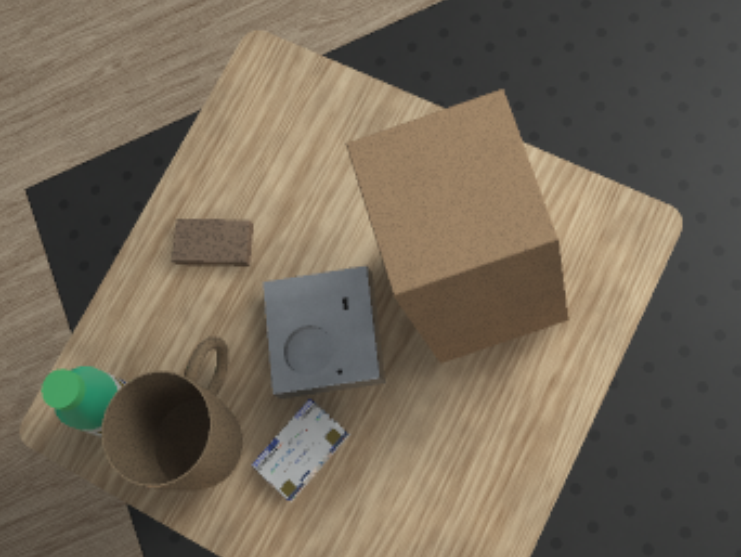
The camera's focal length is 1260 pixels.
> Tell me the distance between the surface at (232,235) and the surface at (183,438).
Approximately 7 in.
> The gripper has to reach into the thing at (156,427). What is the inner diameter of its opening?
Approximately 3 in.
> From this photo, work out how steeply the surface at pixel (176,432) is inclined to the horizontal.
Approximately 0°.
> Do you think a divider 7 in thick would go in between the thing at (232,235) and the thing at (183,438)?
No.
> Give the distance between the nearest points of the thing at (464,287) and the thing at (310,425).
Approximately 4 in.
